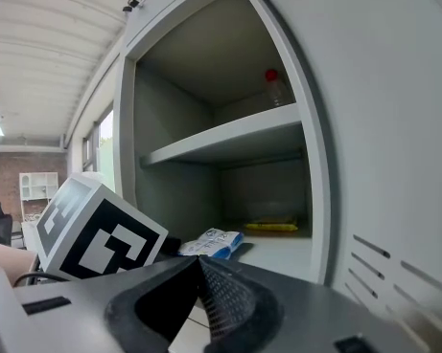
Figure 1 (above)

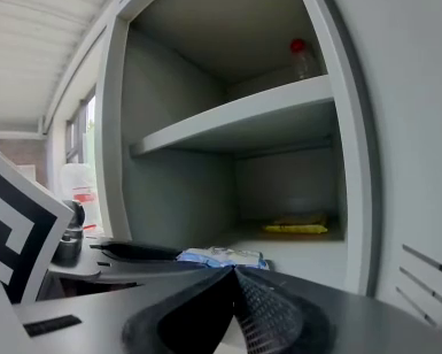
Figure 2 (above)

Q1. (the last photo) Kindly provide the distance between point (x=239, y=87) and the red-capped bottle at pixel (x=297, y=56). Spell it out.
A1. twenty-two centimetres

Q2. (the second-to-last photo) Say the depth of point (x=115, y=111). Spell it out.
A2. twenty-one centimetres

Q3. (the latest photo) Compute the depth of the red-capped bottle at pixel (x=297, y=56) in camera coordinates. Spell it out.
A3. thirty-two centimetres

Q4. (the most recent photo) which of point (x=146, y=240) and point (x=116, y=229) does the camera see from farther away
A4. point (x=146, y=240)

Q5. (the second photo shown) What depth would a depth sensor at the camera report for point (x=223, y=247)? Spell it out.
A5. thirty-three centimetres

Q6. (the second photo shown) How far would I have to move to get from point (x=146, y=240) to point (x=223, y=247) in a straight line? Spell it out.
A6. fifteen centimetres

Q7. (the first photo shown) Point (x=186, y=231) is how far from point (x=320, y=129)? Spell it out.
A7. thirty-five centimetres

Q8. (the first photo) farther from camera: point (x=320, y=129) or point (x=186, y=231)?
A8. point (x=186, y=231)

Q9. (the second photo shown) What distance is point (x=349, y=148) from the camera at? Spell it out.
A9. seven centimetres

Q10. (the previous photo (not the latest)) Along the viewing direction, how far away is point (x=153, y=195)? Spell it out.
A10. twenty-seven centimetres

